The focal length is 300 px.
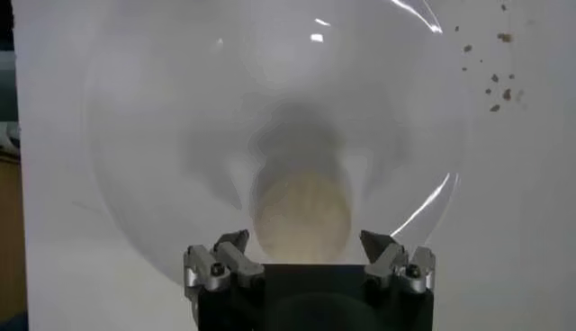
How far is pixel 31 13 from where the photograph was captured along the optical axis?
0.808 ft

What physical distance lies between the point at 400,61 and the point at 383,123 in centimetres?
5.9

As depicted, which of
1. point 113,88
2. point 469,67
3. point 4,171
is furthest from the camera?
point 4,171

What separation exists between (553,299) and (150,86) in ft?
1.414

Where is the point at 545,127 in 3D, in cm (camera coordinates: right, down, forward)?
(25.3, -3.9, 29.0)

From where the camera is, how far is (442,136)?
0.279m

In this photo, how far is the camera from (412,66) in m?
0.273

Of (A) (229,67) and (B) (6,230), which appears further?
(B) (6,230)

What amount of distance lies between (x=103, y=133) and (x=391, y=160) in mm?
253

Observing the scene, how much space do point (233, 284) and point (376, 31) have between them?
245 mm

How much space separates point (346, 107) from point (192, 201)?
0.529 feet

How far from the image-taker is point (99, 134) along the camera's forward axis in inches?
9.60

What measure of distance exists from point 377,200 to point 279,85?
138mm

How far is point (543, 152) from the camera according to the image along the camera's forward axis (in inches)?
11.43

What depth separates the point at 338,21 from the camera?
0.265 meters

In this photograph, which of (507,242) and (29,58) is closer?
(29,58)

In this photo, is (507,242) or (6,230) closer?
(507,242)

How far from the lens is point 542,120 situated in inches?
11.42

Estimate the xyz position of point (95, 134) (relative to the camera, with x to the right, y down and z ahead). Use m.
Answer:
(-0.163, -0.027, 0.244)

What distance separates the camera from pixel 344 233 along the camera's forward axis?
269 millimetres

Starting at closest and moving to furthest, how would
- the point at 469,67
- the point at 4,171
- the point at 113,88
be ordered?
the point at 113,88 → the point at 469,67 → the point at 4,171

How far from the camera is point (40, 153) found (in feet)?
0.808

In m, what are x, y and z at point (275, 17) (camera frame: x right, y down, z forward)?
(-0.014, -0.132, 0.259)
